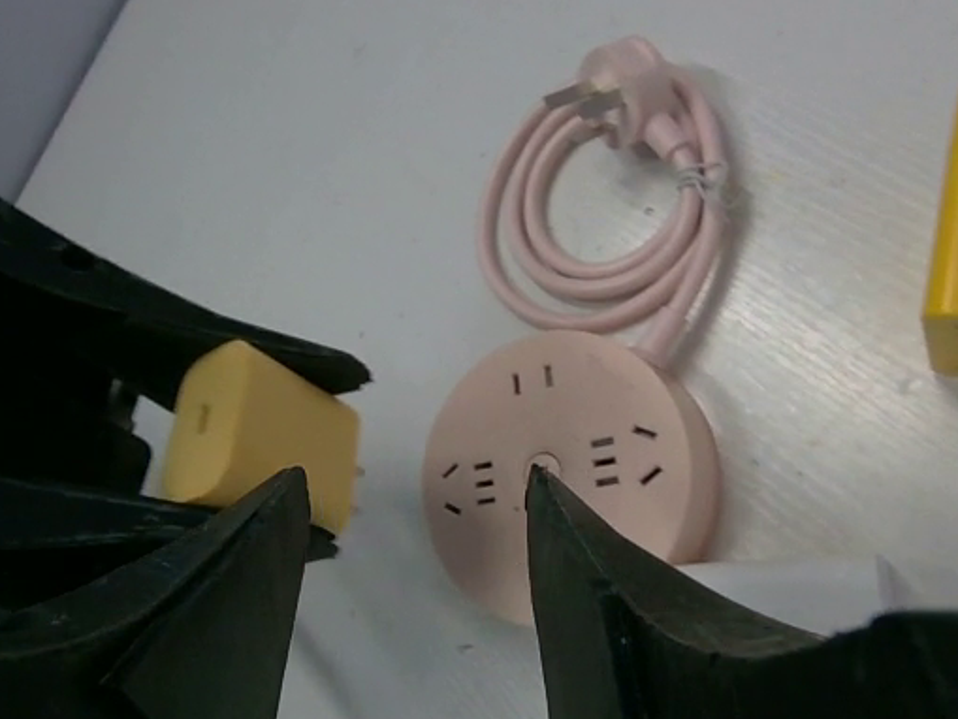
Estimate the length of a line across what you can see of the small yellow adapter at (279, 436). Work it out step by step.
Physical size ≈ 4.7 cm
Edges: (175, 414), (356, 453)
Apparent size = √((356 - 175)² + (453 - 414)²) = 185 px
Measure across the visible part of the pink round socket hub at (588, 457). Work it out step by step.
Physical size ≈ 10.3 cm
Edges: (428, 518), (702, 414)
Apparent size = √((702 - 428)² + (518 - 414)²) = 293 px
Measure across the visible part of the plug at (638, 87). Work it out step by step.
Physical size ≈ 3.3 cm
Edges: (606, 138), (659, 54)
Apparent size = √((659 - 606)² + (138 - 54)²) = 99 px
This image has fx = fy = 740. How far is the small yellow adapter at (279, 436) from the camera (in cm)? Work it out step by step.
Distance = focal length × physical size / apparent size = 740 × 4.7 / 185 = 18.8 cm
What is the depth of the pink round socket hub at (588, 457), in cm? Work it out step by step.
Distance = focal length × physical size / apparent size = 740 × 10.3 / 293 = 26.0 cm
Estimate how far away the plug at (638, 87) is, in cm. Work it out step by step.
Distance = focal length × physical size / apparent size = 740 × 3.3 / 99 = 24.7 cm
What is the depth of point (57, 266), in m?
0.19
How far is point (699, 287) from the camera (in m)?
0.25
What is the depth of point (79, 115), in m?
0.59
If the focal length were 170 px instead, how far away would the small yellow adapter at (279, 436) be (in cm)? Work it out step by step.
Distance = focal length × physical size / apparent size = 170 × 4.7 / 185 = 4.3 cm
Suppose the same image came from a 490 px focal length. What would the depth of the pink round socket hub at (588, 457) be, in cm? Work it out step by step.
Distance = focal length × physical size / apparent size = 490 × 10.3 / 293 = 17.2 cm
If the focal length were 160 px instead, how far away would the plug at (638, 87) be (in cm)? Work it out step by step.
Distance = focal length × physical size / apparent size = 160 × 3.3 / 99 = 5.3 cm
